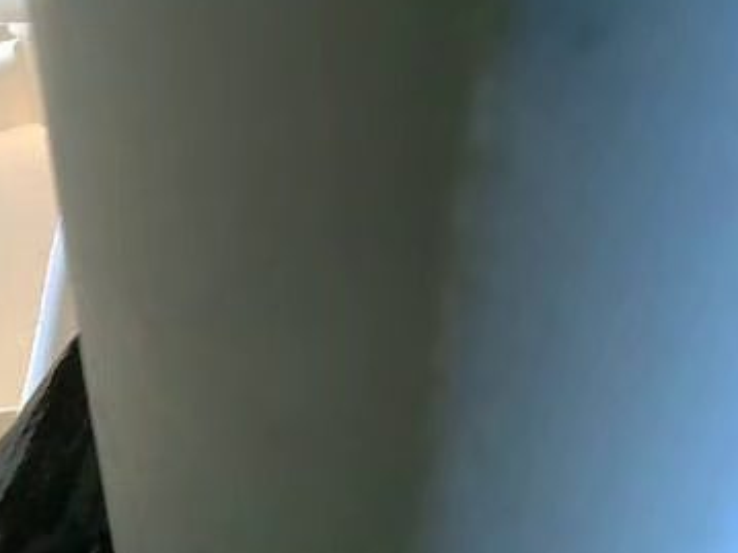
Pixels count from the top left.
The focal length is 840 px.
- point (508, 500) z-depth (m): 0.055
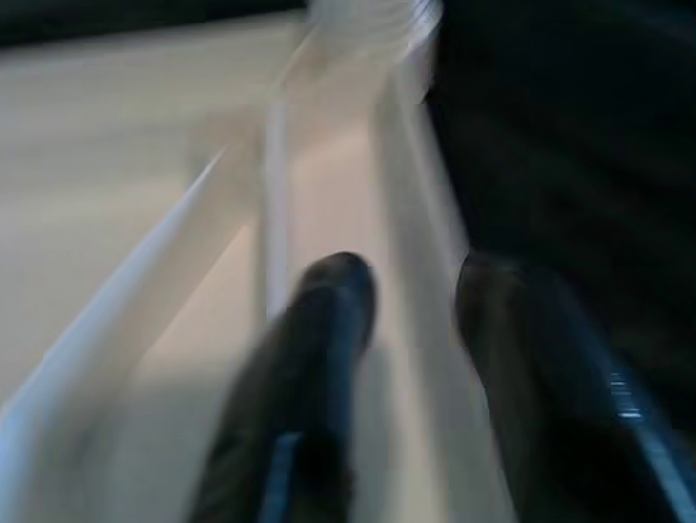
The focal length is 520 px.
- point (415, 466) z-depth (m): 0.114
